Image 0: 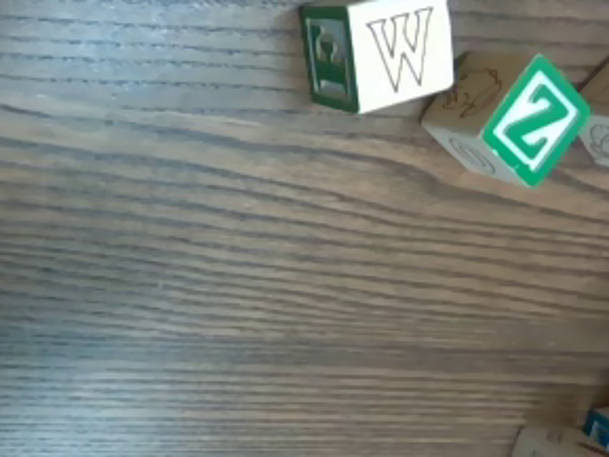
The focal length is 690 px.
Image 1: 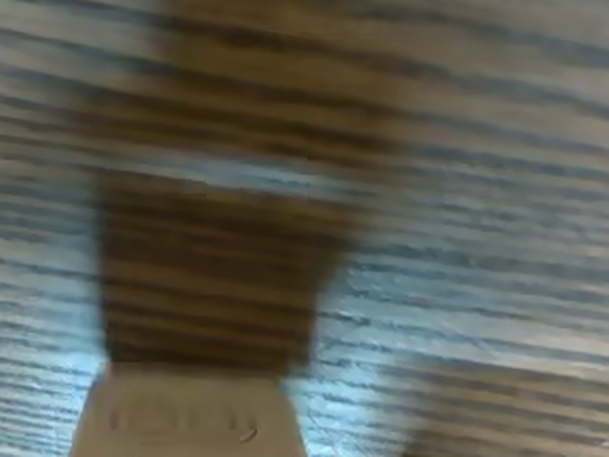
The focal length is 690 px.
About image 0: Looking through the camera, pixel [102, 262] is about 206 millimetres away.
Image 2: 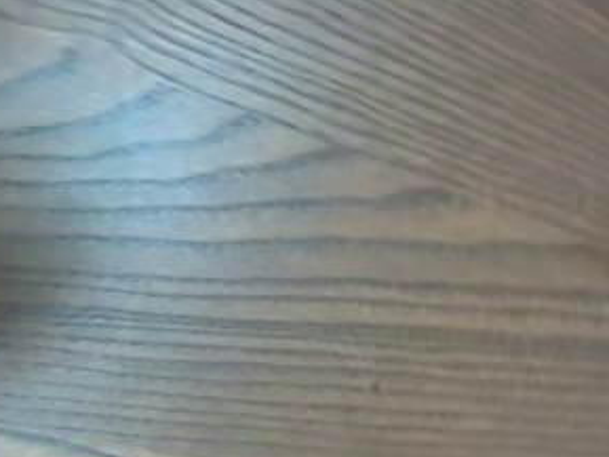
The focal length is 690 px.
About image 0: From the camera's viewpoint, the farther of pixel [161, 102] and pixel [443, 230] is pixel [443, 230].
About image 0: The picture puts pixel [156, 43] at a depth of 196 millimetres.
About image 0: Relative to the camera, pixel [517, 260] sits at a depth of 279 millimetres.
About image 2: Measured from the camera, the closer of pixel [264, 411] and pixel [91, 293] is pixel [91, 293].
